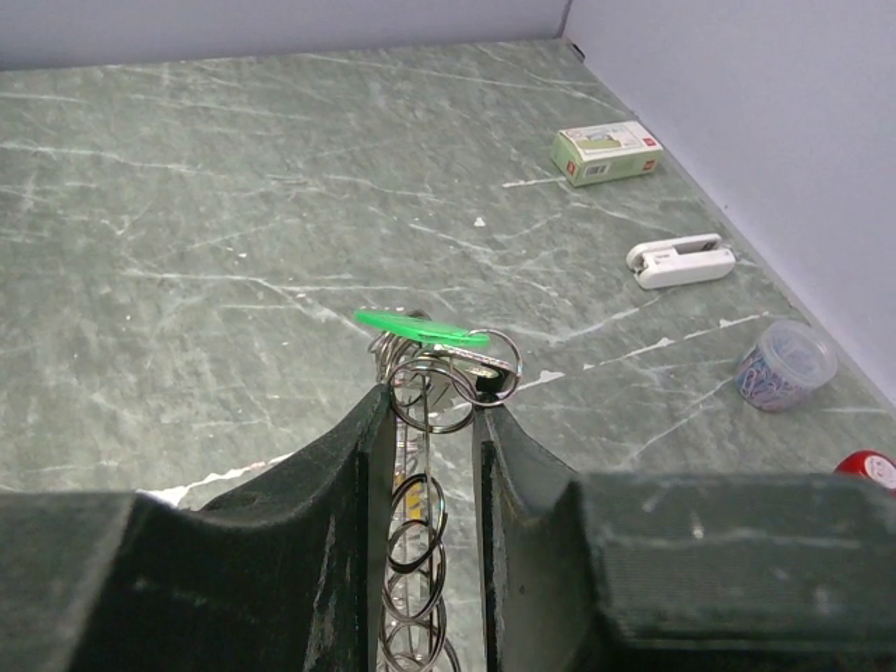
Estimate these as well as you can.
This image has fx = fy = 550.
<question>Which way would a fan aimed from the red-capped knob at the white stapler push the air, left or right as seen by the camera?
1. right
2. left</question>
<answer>2</answer>
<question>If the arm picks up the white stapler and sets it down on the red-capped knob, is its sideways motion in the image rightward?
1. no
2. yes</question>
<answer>2</answer>
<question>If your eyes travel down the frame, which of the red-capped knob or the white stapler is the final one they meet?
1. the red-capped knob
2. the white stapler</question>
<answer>1</answer>
